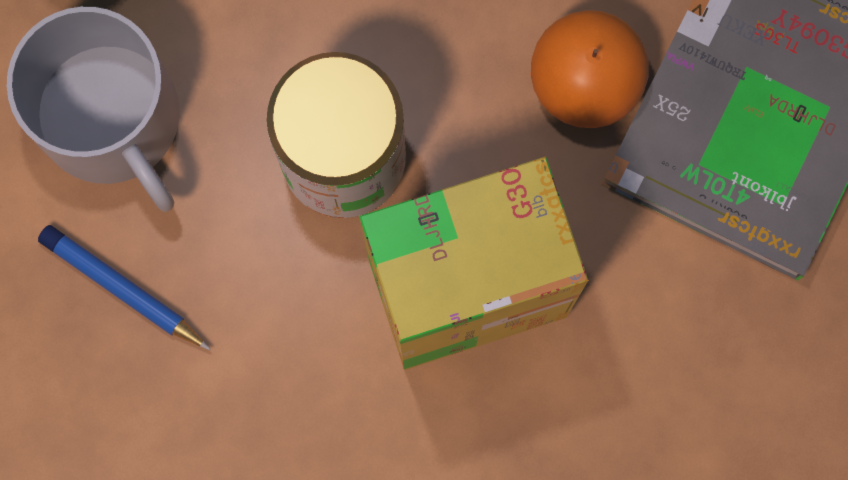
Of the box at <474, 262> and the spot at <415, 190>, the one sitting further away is the spot at <415, 190>.
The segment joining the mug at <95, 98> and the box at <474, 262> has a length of 29.7 cm.
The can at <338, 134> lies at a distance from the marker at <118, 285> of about 17.8 cm.
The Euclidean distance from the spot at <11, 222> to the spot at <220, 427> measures 17.5 cm.
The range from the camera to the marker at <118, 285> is 110.1 cm.
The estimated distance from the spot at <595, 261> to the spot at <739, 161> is 10.2 cm.
